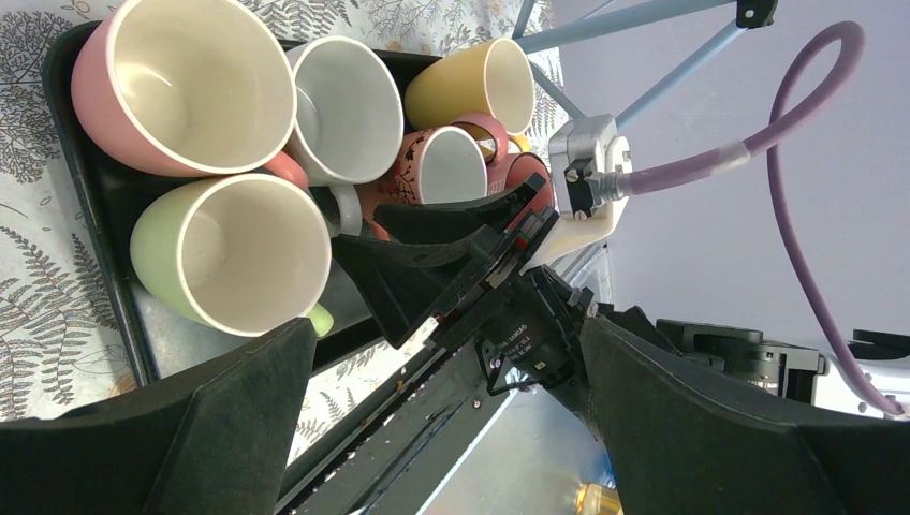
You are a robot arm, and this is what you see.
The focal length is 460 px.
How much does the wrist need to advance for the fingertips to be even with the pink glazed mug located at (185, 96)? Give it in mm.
around 178 mm
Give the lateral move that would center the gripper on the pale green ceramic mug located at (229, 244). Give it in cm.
left by 14.5 cm
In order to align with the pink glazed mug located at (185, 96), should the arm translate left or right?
left
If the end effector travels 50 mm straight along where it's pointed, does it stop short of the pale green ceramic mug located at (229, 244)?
yes
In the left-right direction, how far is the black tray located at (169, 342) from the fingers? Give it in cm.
left by 18.1 cm
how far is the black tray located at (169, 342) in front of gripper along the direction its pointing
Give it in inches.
around 2.6 in
